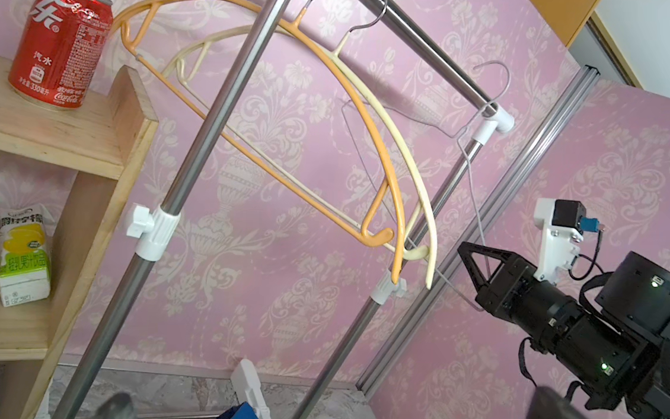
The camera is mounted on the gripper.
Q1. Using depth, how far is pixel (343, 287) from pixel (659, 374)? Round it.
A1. Roughly 64 cm.

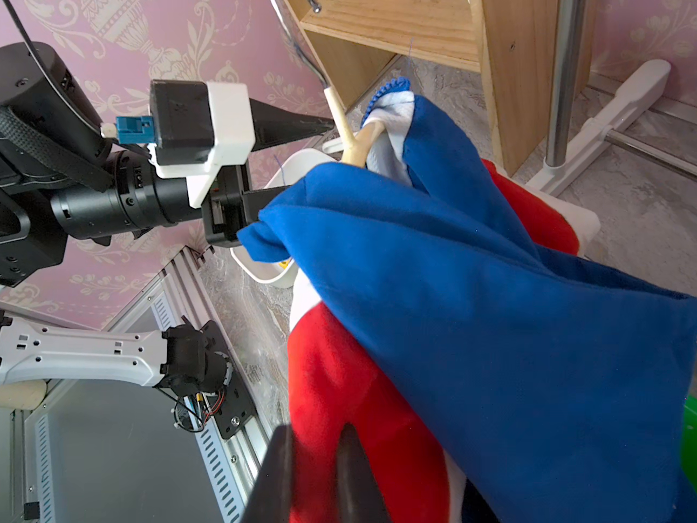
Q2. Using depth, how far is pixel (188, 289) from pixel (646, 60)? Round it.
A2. Roughly 86 cm.

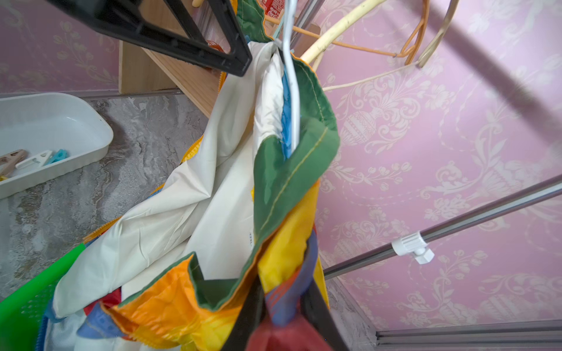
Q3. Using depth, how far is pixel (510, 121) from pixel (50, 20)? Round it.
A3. Roughly 100 cm.

